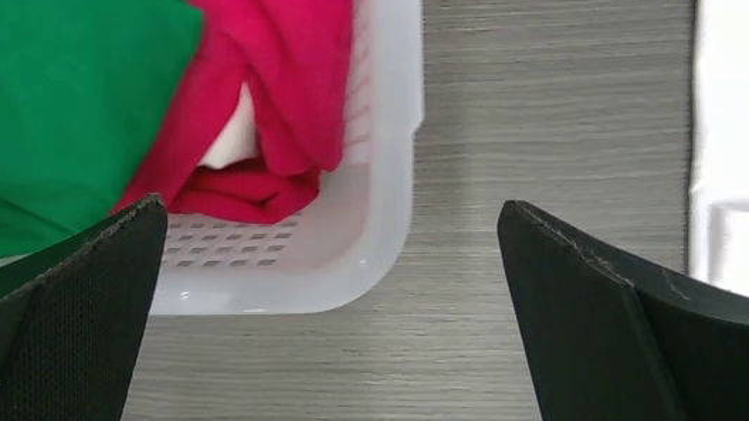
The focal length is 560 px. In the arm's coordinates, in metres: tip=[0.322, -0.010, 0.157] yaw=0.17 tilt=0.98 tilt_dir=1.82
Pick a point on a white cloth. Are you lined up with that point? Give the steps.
White cloth: at (748, 149)
Spot straight below the gripper: (353, 210)
Offset right in the picture ≈ 0.185 m
Offset up in the picture ≈ 0.028 m
Picture right, in the arm's axes = (cos(yaw), sin(yaw)) = (cos(0.17), sin(0.17)) = (0.986, 0.169)
Picture up, in the arm's axes = (-sin(yaw), cos(yaw)) = (-0.169, 0.986)
Move = offset right · picture right + offset up · picture up = 0.185 · (0.986, 0.169) + 0.028 · (-0.169, 0.986) = (0.178, 0.059) m
Goal = tip + move = (0.322, -0.010) + (0.178, 0.059) = (0.500, 0.049) m
Length of the move = √(0.178² + 0.059²) = 0.188 m
Lined up (within 0.02 m)? 0.188 ≥ 0.02, so no
